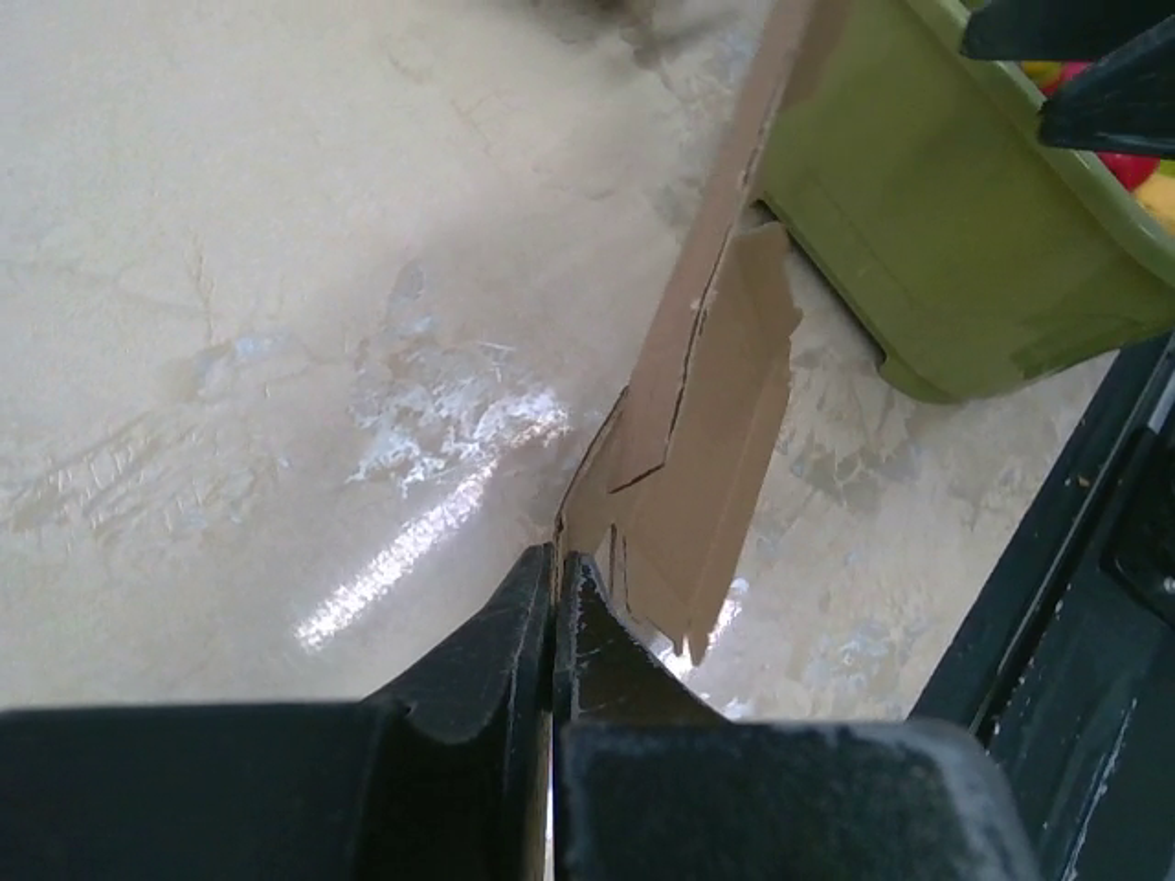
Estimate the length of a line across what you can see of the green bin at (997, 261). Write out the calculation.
Actual span ≈ 18.8 cm
Edge pixels: (822, 79), (1076, 362)
Apparent span = √((1076 − 822)² + (362 − 79)²) = 380 px
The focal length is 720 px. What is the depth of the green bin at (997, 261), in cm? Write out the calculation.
Distance from the camera = focal length × actual span ÷ apparent span = 720 × 18.8 ÷ 380 = 35.6 cm
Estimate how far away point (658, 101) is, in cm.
45.6
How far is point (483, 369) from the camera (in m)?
0.351
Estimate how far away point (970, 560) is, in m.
0.404
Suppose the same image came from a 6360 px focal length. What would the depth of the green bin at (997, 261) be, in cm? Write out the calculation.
Distance from the camera = focal length × actual span ÷ apparent span = 6360 × 18.8 ÷ 380 = 314.7 cm
